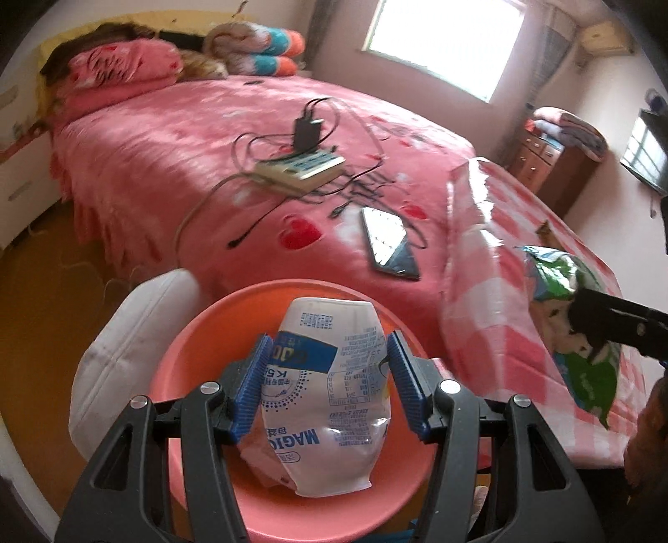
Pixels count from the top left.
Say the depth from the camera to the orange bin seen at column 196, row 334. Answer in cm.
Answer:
16.2cm
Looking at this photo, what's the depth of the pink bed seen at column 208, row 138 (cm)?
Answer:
46.0cm
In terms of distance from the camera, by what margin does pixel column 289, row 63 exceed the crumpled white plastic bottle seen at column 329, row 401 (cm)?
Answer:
133.2cm
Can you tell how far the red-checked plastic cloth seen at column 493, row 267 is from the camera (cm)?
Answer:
21.1cm
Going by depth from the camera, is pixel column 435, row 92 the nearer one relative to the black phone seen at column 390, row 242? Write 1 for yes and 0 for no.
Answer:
0
